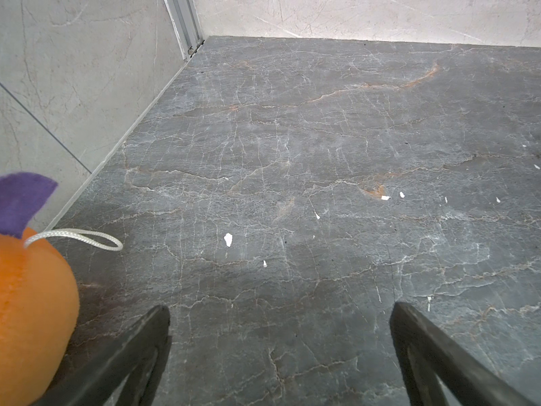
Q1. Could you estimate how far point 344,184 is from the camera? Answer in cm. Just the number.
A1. 19.0

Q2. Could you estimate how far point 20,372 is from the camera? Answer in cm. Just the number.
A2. 9.5

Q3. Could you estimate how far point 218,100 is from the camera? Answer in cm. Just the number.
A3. 27.6

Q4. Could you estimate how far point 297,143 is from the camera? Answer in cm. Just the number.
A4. 22.2

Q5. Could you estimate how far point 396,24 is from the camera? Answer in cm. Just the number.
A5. 32.6

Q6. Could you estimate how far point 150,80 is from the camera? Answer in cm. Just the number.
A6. 32.1

